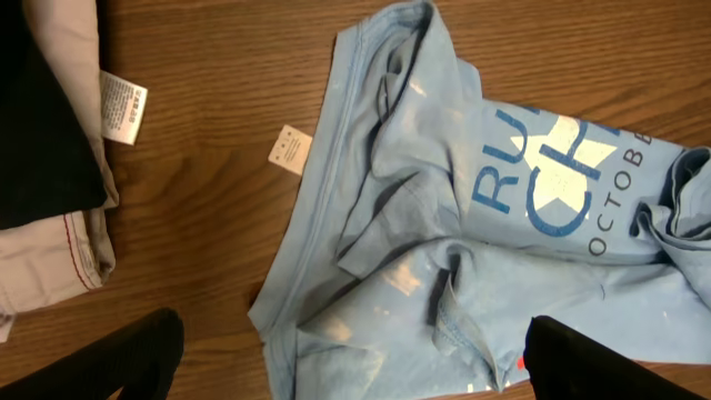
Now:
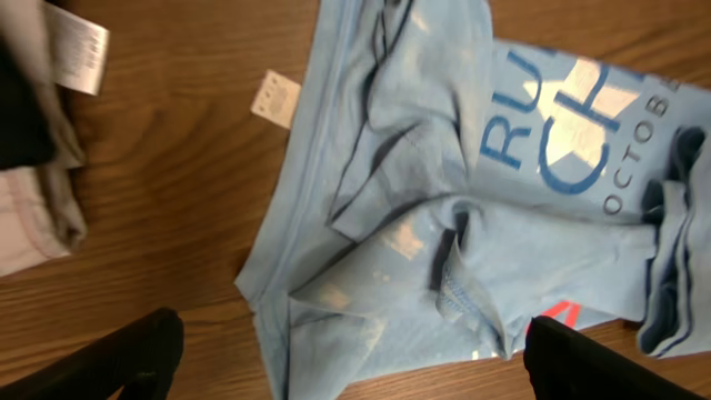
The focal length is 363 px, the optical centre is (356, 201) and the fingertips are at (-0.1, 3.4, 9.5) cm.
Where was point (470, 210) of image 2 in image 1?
[461, 252]
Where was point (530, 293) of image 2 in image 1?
[519, 329]
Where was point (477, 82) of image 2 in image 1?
[468, 138]
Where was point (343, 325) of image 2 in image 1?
[346, 356]
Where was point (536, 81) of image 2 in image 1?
[522, 135]
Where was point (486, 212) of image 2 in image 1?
[475, 254]
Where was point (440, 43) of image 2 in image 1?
[435, 105]
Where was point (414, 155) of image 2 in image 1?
[412, 201]
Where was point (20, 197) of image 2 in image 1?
[72, 236]
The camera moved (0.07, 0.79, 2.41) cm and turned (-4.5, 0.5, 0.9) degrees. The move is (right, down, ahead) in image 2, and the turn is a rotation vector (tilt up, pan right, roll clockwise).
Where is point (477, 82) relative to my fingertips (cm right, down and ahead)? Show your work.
Match in image 1: (468, 138)
Lens distortion: small
Corrected for the turn = (468, 138) rotated by (4.5, -0.5, -0.9) degrees = (465, 107)
Parallax in y = 107 - 82 = 25 px
Pixels from centre = 107 - 201 = -94 px
Depth = (focal length * move down - pixels from centre * move ahead) / parallax = (363 * 0.79 - (-94) * 2.41) / 25 = (286.77 - (-226.54)) / 25 = 513.31 / 25 = 20.5 cm
Right of the camera = (x - centre x) * depth / focal length = (477 - 356) * 20.5 / 363 = 6.8 cm
Down from the camera = (y - centre y) * depth / focal length = (82 - 201) * 20.5 / 363 = -6.7 cm
From the fingertips = (right, down, depth) - fingertips = (6.8, -6.7, 20.5) - (-0.1, 3.4, 9.5) = (6.9, -10.1, 11.0) cm
Between the fingers? no
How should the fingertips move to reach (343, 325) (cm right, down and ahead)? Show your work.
Match in image 1: (346, 356)
Lens distortion: small
Corrected for the turn = (346, 356) rotated by (4.5, -0.5, -0.9) degrees = (345, 324)
Parallax in x = 345 - 343 = 2 px, too small to triangulate
Depth: about 22.7 cm
Right of the camera = (x - centre x) * depth / focal length = (343 - 356) * 22.7 / 363 = -0.8 cm
Down from the camera = (y - centre y) * depth / focal length = (325 - 201) * 22.7 / 363 = 7.8 cm
From the fingertips = (right, down, depth) - fingertips = (-0.8, 7.8, 22.7) - (-0.1, 3.4, 9.5) = (-0.7, 4.4, 13.2) cm
Between the fingers? no
